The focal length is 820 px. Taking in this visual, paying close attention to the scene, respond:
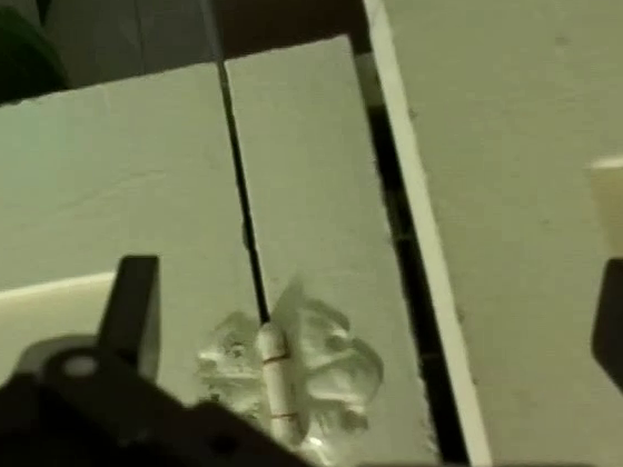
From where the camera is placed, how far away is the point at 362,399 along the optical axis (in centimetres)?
26.0

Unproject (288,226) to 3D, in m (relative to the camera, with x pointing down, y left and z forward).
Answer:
(-0.003, 0.008, 0.275)

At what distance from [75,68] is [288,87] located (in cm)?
40.3

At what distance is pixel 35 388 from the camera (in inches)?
4.41

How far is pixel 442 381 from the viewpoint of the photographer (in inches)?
10.70

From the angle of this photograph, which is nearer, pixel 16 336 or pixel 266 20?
pixel 16 336

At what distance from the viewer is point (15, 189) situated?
282mm

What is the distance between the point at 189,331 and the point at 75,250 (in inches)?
1.96

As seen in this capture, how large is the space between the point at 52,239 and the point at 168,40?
1.302 feet

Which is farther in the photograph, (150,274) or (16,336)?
(16,336)

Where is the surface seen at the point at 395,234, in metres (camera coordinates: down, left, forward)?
(0.000, -0.027, 0.277)

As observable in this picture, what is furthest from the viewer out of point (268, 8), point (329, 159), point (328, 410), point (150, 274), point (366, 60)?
point (268, 8)

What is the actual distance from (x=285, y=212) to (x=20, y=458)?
0.567 feet

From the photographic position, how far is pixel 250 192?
0.914 feet

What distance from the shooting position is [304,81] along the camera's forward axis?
287mm

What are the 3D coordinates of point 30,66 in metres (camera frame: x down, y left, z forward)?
(-0.102, 0.171, 0.478)

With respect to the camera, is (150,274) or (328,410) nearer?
(150,274)

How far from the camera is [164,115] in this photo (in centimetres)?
28.6

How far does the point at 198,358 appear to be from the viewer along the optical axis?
0.874ft

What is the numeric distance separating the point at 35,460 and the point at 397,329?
16.7 centimetres

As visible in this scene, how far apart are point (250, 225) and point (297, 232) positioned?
0.017 m

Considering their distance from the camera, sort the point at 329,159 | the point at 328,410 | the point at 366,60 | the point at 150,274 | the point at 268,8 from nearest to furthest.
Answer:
the point at 150,274, the point at 328,410, the point at 329,159, the point at 366,60, the point at 268,8

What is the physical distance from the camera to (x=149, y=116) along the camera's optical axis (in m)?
0.286
